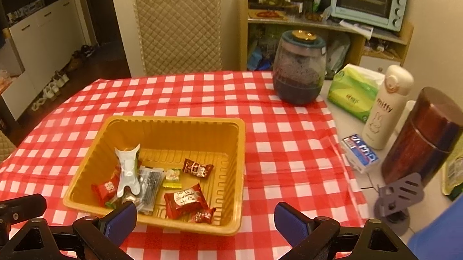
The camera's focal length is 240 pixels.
**vertically in the picture, does the dark red-brown snack packet seen at (205, 216) go down or up to reach the white miffy bottle?**
up

**From the camera's view, to reach the dark red-brown snack packet seen at (205, 216), which way must the green tissue pack travel horizontally?**
left

**Across the image, toward the white miffy bottle, which way does the orange plastic tray seen at (169, 140) need to go? Left or right?**
right

**Can you tell me if the green tissue pack is right or left of the dark red snack packet seen at (187, 201) in this shot?**
right

